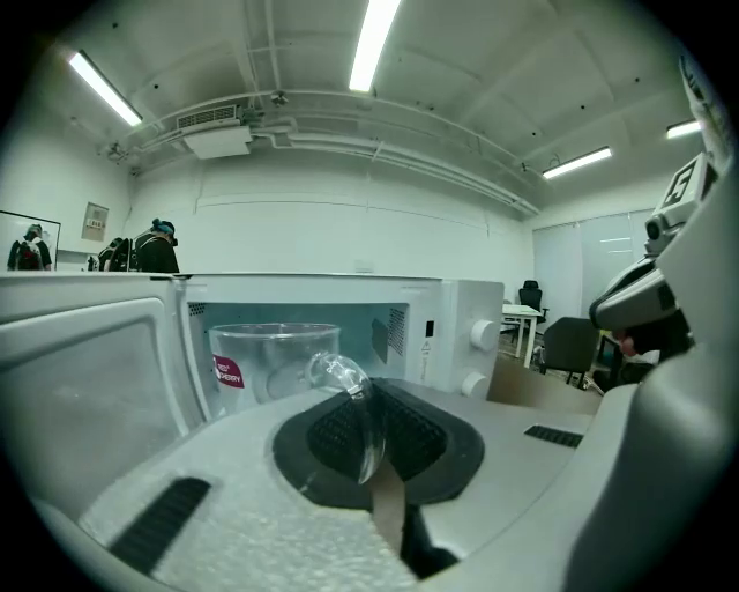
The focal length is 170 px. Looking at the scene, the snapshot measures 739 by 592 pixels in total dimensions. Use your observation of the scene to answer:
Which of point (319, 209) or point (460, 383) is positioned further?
point (319, 209)

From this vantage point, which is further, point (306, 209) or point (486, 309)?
point (306, 209)

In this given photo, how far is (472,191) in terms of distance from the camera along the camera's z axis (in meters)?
2.909

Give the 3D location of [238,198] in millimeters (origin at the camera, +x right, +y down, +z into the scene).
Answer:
(-1925, -1410, 2022)

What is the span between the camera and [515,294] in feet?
10.736

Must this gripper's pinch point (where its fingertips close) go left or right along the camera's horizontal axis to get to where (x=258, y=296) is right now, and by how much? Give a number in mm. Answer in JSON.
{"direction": "left", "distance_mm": 133}

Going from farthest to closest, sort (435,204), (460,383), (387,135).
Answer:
1. (435,204)
2. (387,135)
3. (460,383)

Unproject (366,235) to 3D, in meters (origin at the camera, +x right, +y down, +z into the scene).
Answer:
(-0.041, -0.859, 2.473)

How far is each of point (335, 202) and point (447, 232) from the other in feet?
6.296

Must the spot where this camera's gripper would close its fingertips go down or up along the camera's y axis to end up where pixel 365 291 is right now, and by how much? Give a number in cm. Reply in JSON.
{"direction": "up", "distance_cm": 5.6}

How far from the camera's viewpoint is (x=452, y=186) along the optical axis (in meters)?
2.793

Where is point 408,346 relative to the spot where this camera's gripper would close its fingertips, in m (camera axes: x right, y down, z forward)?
(0.044, 0.017, 0.116)

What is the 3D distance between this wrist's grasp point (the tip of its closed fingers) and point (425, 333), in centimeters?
13.4

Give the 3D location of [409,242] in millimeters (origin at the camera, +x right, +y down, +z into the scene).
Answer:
(624, -810, 2629)

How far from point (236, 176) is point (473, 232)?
13.746 feet

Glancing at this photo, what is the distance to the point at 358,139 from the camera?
1838mm

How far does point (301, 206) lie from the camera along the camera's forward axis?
2.249m

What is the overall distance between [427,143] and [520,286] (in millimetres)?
3576

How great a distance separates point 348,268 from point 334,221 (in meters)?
0.716

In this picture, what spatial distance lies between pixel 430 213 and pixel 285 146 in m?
2.424

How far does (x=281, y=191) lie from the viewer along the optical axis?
85.33 inches

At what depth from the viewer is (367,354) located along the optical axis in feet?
1.570

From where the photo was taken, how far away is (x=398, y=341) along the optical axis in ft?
0.845

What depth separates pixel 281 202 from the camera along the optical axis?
217.8 centimetres

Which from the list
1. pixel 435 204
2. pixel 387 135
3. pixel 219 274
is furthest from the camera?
pixel 435 204

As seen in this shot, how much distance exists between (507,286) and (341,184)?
3.806m

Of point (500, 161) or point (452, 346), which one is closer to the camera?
point (452, 346)
